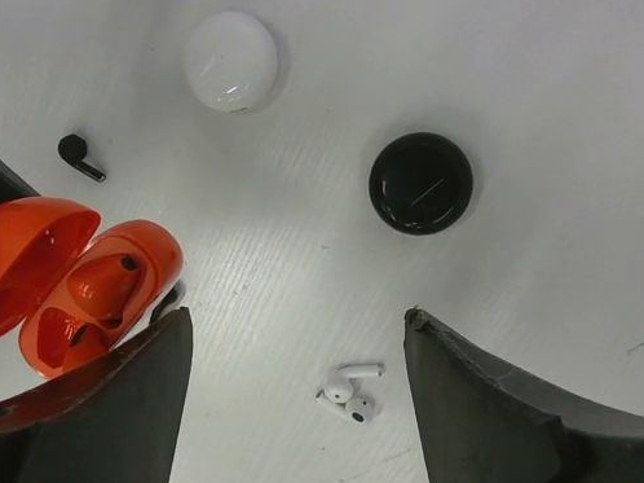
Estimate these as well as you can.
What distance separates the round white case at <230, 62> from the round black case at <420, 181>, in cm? 11.2 centimeters.
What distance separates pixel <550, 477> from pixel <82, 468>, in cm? 6.5 centimeters.
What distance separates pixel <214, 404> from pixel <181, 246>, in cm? 9.5 centimeters.
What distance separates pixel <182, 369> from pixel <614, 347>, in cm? 21.1 centimeters.
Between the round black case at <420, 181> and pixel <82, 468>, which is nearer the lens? Pixel <82, 468>.
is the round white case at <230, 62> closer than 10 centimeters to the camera No.
